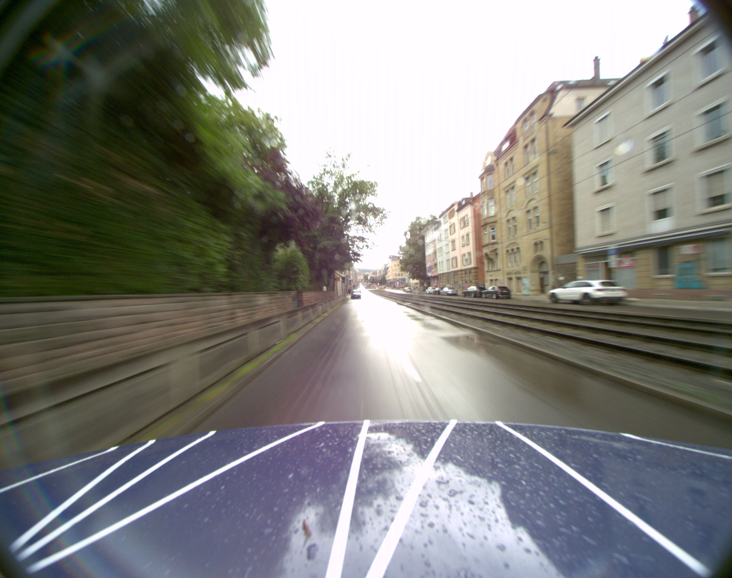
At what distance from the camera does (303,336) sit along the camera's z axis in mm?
8921

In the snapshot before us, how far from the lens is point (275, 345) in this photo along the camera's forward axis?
6.87m

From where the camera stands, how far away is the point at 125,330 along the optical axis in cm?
475

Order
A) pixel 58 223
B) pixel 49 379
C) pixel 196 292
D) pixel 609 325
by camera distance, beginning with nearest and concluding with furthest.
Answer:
pixel 49 379
pixel 58 223
pixel 196 292
pixel 609 325

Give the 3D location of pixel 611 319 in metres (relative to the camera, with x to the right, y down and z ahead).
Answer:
(9.76, 1.09, 10.27)

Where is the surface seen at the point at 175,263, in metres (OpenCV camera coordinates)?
(-4.87, -0.72, 6.53)

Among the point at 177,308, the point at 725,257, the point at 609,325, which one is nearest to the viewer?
the point at 177,308

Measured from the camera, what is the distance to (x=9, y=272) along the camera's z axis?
360 centimetres

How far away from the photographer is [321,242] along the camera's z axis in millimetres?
23756

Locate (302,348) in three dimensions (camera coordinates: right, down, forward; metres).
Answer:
(-1.93, 1.67, 7.62)

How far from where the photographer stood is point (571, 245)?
24.6 metres

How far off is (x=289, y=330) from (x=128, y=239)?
4461 millimetres

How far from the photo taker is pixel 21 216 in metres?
3.56

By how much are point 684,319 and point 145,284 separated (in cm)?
1781

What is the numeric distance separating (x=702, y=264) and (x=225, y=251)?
77.6ft

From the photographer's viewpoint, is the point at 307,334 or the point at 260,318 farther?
the point at 260,318

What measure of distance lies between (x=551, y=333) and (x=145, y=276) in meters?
11.5

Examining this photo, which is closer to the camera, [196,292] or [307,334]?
[196,292]

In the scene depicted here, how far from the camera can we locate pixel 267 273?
1377 centimetres

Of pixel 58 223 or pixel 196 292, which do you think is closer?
pixel 58 223

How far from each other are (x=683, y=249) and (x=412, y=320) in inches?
630

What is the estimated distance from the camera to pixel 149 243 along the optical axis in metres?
5.61

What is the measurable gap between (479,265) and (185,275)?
42.1 m
